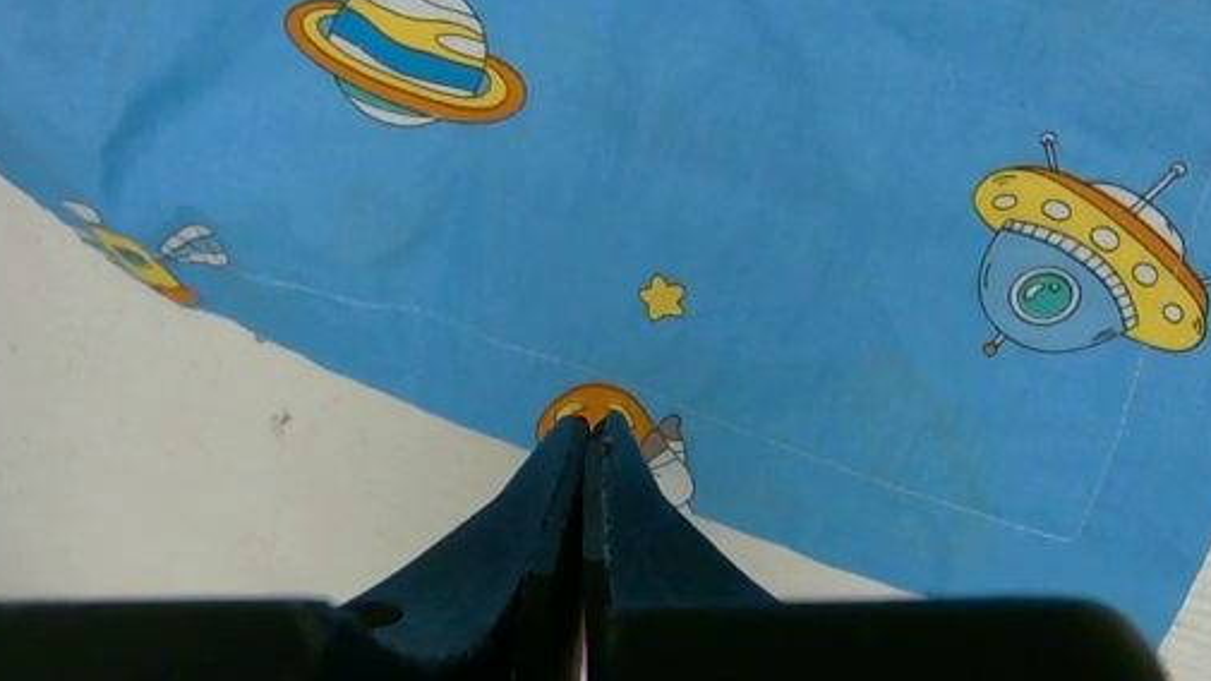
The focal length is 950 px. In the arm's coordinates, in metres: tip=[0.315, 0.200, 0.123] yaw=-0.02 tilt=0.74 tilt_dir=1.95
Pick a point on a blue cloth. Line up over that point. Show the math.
Blue cloth: pixel (756, 99)
Going straight down, the gripper lands at: (729, 317)
Offset right in the image ~ 0.007 m
Offset up in the image ~ 0.052 m
Image right, in the arm's axes = (cos(yaw), sin(yaw)) = (cos(-0.02), sin(-0.02)) = (1.000, -0.020)
Image up, in the arm's axes = (-sin(yaw), cos(yaw)) = (0.020, 1.000)
Move = offset right * image right + offset up * image up = 0.007 * (1.000, -0.020) + 0.052 * (0.020, 1.000) = (0.008, 0.052) m
New position = tip + move = (0.315, 0.200) + (0.008, 0.052) = (0.323, 0.252) m
Length of the move = sqrt(0.008**2 + 0.052**2) = 0.053 m
Already lined up (within 0.02 m)? 0.053 >= 0.02, so no
